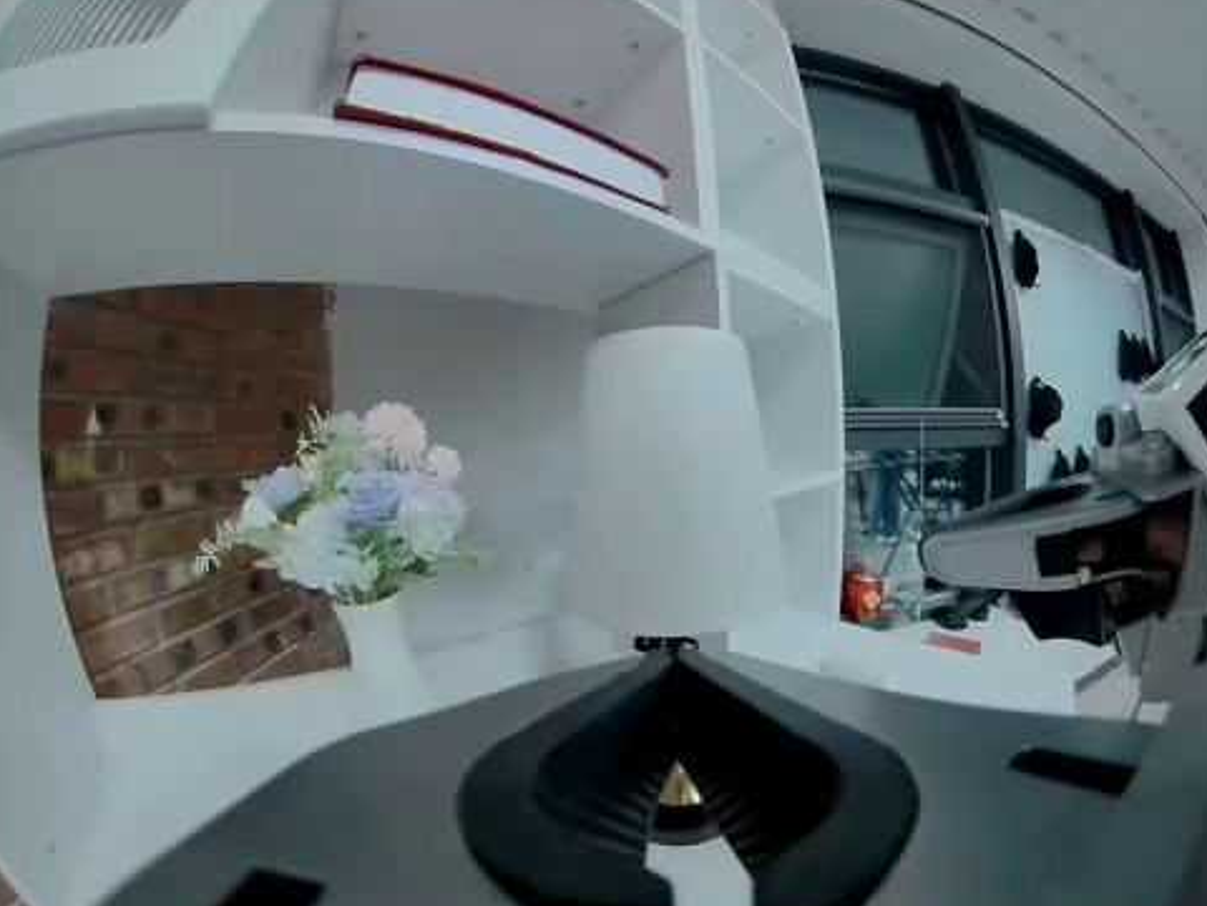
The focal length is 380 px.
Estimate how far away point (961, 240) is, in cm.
117.7
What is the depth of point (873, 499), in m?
1.388
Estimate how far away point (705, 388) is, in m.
0.209
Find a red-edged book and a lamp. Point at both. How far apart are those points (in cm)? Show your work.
Red-edged book: pixel (511, 122), depth ~ 20.5 cm
Lamp: pixel (672, 489), depth ~ 19.9 cm
Offset across the image ~ 27.5 cm
Depth offset = 20.5 - 19.9 = 0.6 cm
Straight-line distance = sqrt(offset across the image**2 + depth offset**2) = sqrt(27.5**2 + 0.6**2) = 27.5 cm
